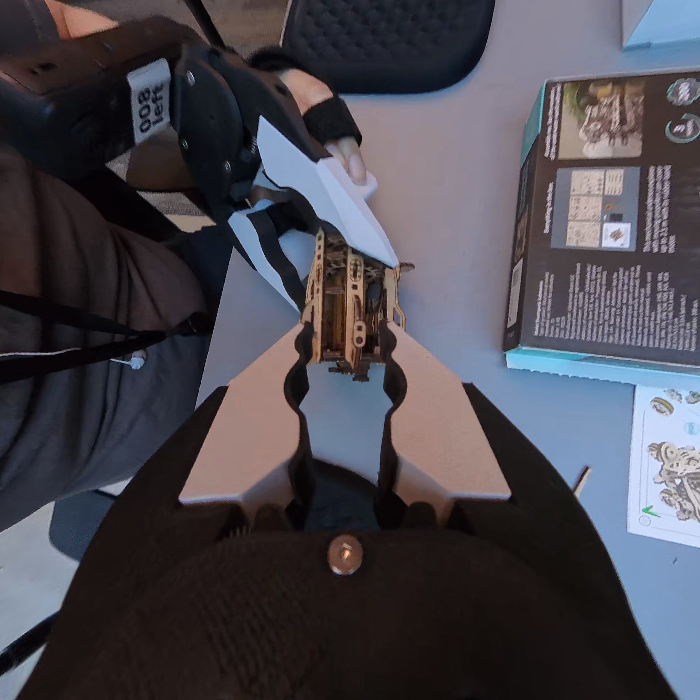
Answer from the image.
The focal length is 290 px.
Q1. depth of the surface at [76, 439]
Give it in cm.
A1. 26.8 cm.

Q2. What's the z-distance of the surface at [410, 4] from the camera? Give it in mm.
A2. Somewhere near 248 mm.

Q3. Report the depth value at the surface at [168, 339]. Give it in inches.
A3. Roughly 13.1 in from the viewpoint.

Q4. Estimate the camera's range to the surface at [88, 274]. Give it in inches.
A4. Close to 10.7 in.

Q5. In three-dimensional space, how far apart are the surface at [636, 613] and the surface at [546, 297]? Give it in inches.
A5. Straight line: 8.3 in.

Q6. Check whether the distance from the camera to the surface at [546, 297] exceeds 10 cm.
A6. yes

